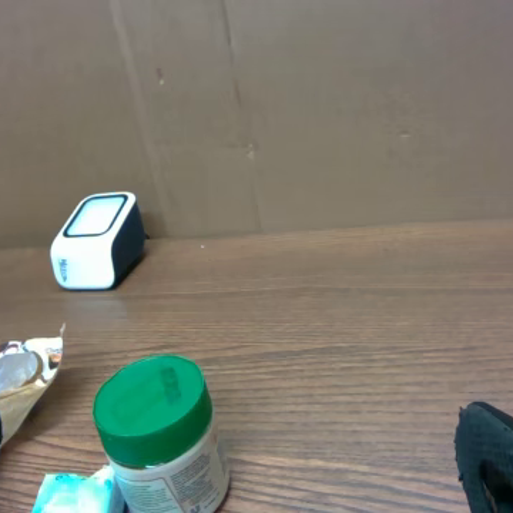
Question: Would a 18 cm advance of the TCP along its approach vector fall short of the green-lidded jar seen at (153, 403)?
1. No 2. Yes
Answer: 1. No

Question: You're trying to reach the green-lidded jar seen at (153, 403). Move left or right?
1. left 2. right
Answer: 1. left

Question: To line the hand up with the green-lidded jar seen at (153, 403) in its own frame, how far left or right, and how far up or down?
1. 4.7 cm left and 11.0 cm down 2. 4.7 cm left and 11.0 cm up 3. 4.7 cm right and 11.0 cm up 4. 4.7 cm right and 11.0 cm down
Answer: 1. 4.7 cm left and 11.0 cm down

